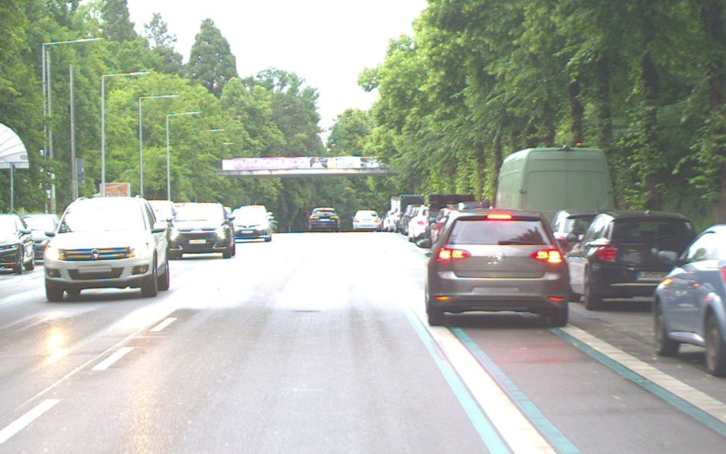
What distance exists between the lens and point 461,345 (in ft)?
77.0

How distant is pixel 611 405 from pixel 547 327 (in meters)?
10.1

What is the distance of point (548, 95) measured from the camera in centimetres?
6933

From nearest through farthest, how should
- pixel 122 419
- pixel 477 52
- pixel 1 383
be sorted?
pixel 122 419 < pixel 1 383 < pixel 477 52

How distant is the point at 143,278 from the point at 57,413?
19.9 m

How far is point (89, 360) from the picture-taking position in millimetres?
20852

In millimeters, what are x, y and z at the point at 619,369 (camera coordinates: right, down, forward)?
(2334, 1290, 20038)

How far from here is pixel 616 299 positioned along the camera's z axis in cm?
3156

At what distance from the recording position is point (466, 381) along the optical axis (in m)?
19.0

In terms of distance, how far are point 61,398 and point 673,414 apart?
15.4 ft

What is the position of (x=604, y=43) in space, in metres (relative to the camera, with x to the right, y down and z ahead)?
(5.23, -3.95, 47.62)

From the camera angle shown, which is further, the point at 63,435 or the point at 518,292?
the point at 518,292

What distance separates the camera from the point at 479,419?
15.6 metres

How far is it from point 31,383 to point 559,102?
52945 mm

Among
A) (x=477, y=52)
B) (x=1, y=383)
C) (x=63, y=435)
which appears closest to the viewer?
(x=63, y=435)

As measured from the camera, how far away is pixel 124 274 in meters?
35.8

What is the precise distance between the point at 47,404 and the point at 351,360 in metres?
5.24

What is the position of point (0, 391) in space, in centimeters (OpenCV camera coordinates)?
(-294, 133, 1779)

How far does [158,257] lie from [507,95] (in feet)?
145

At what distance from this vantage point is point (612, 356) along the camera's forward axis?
2203 cm

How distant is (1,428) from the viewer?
1470 centimetres

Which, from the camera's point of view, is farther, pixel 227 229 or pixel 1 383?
pixel 227 229
